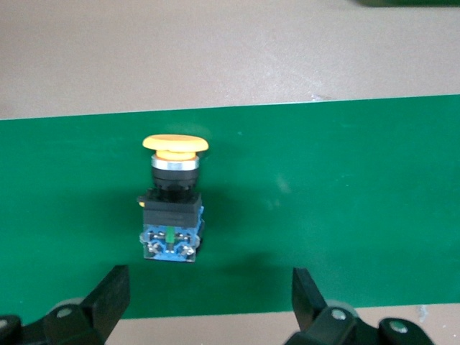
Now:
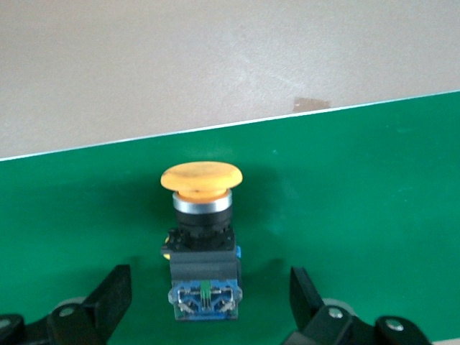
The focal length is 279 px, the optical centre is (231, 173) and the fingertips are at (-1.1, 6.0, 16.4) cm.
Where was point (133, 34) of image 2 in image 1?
[181, 27]
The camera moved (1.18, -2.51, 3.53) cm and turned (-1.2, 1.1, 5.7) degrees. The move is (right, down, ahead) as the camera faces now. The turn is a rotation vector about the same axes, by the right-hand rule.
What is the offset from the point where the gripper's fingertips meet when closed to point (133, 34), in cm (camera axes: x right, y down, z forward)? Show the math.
In image 1: (181, 27)
Lens distortion: small
With the camera's turn undone = (181, 27) rotated by (1.2, -1.1, -5.7) degrees = (160, 25)
Disparity in x = 160 − 133 = 27 px
Pixels from centre = 160 − 231 = -71 px
Depth = (focal length × move right − pixels from centre × move ahead) / disparity = (279 × 1.18 − (-71) × 3.53) / 27 = (329.22 − (-250.63)) / 27 = 579.85 / 27 = 21.5 cm
Right of the camera ≈ -7.7 cm
Down from the camera ≈ -10.9 cm
From the fingertips = (right, down, depth) − fingertips = (-7.7, -10.9, 21.5) − (-1.1, 6.0, 16.4) = (-6.6, -16.9, 5.1) cm
If I closed now, would that point be between the fingertips? no
